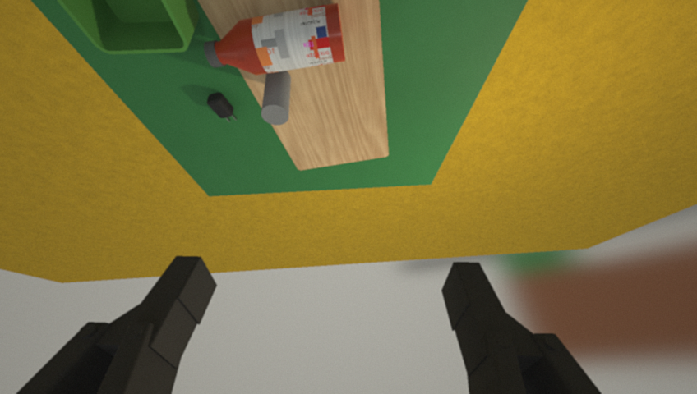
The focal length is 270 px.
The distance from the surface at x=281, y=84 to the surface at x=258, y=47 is 7.2 cm.
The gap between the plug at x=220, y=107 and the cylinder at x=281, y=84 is 7.7 cm.
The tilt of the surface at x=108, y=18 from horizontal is 90 deg.
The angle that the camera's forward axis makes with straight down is 61 deg.
